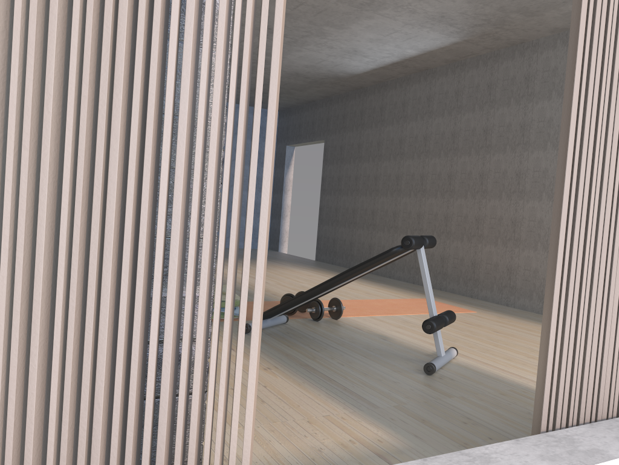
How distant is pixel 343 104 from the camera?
8.64 m

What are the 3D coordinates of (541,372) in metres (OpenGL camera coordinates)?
(0.69, -0.42, -1.60)

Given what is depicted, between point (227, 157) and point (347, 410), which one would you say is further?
point (347, 410)

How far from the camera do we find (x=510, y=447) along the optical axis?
1424 millimetres

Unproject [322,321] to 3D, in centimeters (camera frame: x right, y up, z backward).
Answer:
(10, -69, -415)

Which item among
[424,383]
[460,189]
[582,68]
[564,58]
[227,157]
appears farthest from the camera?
[460,189]

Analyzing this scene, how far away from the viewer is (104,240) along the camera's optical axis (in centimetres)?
95

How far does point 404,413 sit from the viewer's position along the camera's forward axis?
232cm

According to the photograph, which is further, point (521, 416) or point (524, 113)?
point (524, 113)

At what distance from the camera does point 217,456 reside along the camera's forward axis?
108cm

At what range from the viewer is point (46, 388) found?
941mm

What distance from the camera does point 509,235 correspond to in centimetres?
566

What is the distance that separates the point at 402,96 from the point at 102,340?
6.89 meters

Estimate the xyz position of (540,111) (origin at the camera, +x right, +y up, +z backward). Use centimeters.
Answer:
(233, 121, -540)

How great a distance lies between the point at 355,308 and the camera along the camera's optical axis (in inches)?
190

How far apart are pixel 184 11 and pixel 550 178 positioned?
4.66 meters

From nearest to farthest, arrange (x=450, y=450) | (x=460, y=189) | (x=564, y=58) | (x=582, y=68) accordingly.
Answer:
(x=582, y=68) → (x=450, y=450) → (x=564, y=58) → (x=460, y=189)

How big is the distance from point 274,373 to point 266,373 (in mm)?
41

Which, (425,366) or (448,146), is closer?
(425,366)

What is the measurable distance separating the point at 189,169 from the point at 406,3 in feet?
14.4

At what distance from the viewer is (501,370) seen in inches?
123

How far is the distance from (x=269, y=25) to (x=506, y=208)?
125 inches

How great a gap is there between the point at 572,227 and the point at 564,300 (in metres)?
0.22
